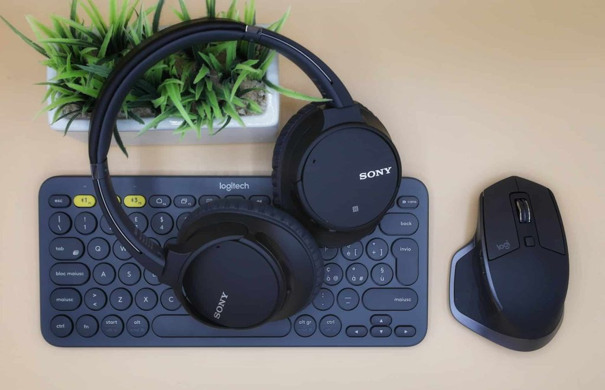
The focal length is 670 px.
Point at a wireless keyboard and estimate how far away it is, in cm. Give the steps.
Location: (153, 312)
Edge pixels: (42, 260), (426, 285)
Size in pixels = √((426 − 42)² + (285 − 260)²) = 385 px
True size ≈ 29.3 cm
Distance from the camera = focal length × true size / size in pixels = 670 × 29.3 / 385 = 51.0 cm
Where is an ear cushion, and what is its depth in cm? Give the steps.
Location: (269, 216)
Edge pixels: (205, 203), (321, 253)
Size in pixels = √((321 − 205)² + (253 − 203)²) = 126 px
True size ≈ 8.3 cm
Distance from the camera = focal length × true size / size in pixels = 670 × 8.3 / 126 = 44.1 cm
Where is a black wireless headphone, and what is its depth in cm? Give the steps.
Location: (246, 232)
Edge pixels: (112, 227), (398, 159)
Size in pixels = √((398 − 112)² + (227 − 159)²) = 294 px
True size ≈ 19.3 cm
Distance from the camera = focal length × true size / size in pixels = 670 × 19.3 / 294 = 44.0 cm
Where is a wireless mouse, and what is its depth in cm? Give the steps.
Location: (512, 267)
Edge pixels: (505, 345), (521, 178)
Size in pixels = √((521 − 505)² + (345 − 178)²) = 168 px
True size ≈ 12.6 cm
Distance from the camera = focal length × true size / size in pixels = 670 × 12.6 / 168 = 50.2 cm
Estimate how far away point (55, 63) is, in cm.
43.5
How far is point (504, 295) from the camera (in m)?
0.497
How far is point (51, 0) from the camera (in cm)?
51.4
